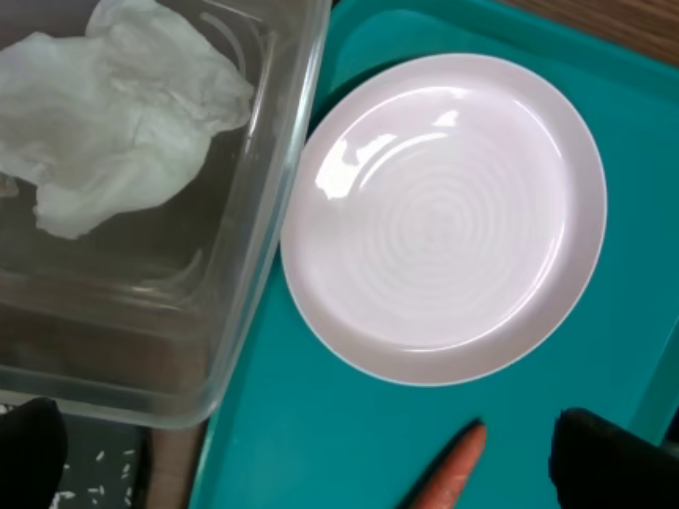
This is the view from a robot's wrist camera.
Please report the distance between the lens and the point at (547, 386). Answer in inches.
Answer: I'd say 13.7 in.
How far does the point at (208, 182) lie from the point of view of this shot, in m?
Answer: Maybe 0.271 m.
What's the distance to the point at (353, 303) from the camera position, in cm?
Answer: Close to 30.4 cm.
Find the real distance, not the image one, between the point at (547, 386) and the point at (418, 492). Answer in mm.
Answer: I'd say 112 mm.
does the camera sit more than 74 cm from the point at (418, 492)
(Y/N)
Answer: N.
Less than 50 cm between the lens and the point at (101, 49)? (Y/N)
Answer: Y.
